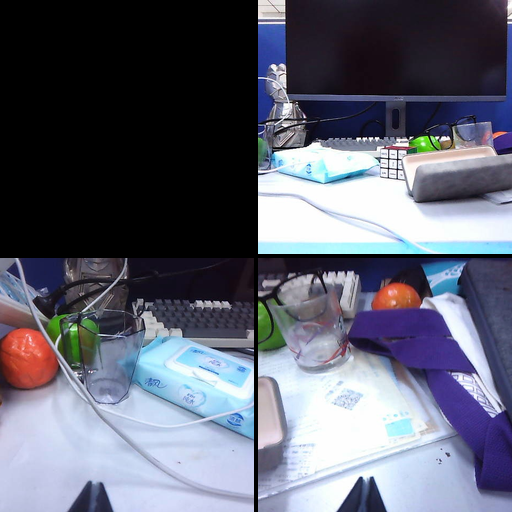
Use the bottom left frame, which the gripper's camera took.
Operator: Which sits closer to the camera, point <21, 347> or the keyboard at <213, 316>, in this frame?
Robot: point <21, 347>
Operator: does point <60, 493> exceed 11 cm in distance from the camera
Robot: yes
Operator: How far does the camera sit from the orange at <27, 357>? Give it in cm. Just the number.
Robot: 30.2
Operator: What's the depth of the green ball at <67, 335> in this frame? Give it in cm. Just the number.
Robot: 32.7
